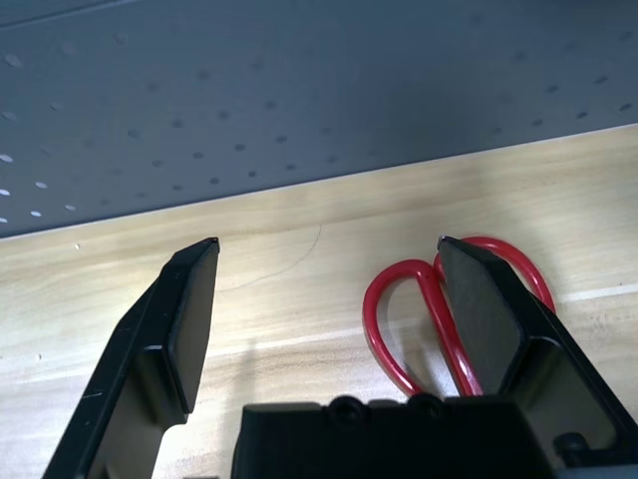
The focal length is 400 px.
1. Between pixel <411, 107> and pixel <386, 223>, which is further from where the shot was taken?
Pixel <386, 223>.
2. Going by depth from the camera, is pixel <363, 353> the nearer one relative to pixel <305, 464>? Yes or no?
No.
3. What's the range from the camera to the scissors at <371, 310>? In centimetres, please.
18.8 cm.
4. distance camera pixel <178, 224>
In centimetres, please.
24.3 cm.
5. Who's farther from the camera here, pixel <322, 178> or pixel <107, 398>?
Pixel <322, 178>.
